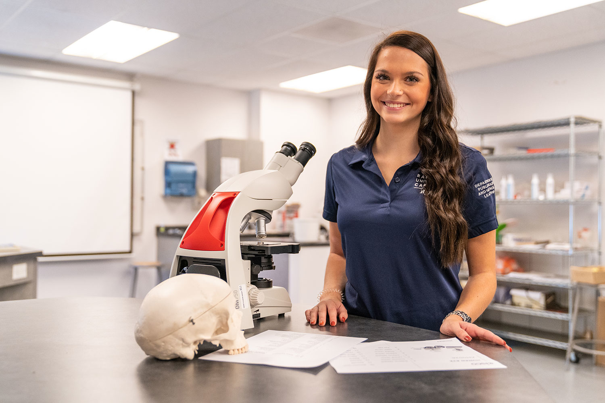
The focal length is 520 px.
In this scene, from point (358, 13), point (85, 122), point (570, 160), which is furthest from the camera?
point (85, 122)

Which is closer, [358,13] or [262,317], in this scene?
[262,317]

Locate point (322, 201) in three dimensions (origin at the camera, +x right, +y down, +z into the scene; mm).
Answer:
(238, -2, 6234)

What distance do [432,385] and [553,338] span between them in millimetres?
3979

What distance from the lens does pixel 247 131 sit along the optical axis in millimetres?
6141

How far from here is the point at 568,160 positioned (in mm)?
4391

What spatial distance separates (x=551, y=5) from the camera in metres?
3.39

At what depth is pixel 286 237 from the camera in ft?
19.0

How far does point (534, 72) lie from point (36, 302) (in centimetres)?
438

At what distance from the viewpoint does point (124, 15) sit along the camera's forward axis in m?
3.56

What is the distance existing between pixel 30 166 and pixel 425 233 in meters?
4.31

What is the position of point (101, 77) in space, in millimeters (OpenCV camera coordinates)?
(-1943, -1196, 5055)

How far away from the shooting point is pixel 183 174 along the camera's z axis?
5441mm

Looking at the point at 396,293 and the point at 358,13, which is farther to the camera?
the point at 358,13

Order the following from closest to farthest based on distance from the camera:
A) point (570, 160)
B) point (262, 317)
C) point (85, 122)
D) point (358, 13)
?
1. point (262, 317)
2. point (358, 13)
3. point (570, 160)
4. point (85, 122)

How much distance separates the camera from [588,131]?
14.2 feet

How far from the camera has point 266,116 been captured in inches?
236

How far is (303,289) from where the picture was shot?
14.4 ft

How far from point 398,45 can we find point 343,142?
5.05 meters

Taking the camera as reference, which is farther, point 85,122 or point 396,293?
point 85,122

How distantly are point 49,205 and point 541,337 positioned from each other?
14.4 feet

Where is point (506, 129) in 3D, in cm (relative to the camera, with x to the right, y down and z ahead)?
(176, -62, 451)

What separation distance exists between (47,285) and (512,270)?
4.19 metres
